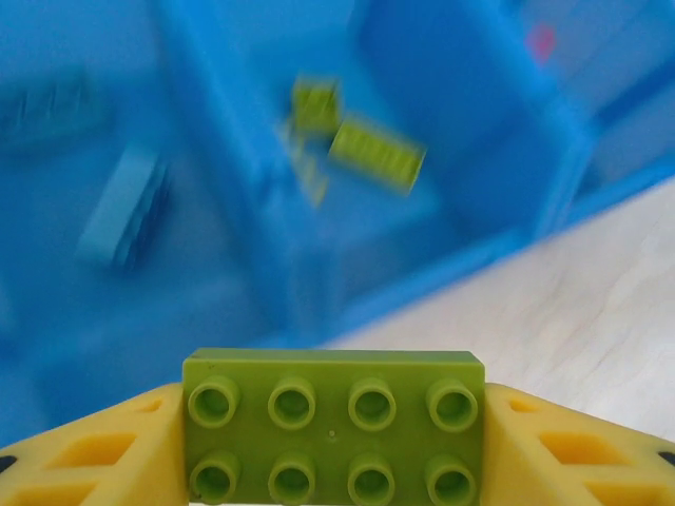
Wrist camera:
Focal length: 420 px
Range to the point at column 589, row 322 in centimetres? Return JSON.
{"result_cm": 30.7}
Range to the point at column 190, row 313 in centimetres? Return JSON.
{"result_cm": 24.3}
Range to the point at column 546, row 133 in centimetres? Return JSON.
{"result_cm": 21.2}
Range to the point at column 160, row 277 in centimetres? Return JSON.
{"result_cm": 24.5}
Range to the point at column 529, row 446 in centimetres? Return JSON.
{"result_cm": 6.6}
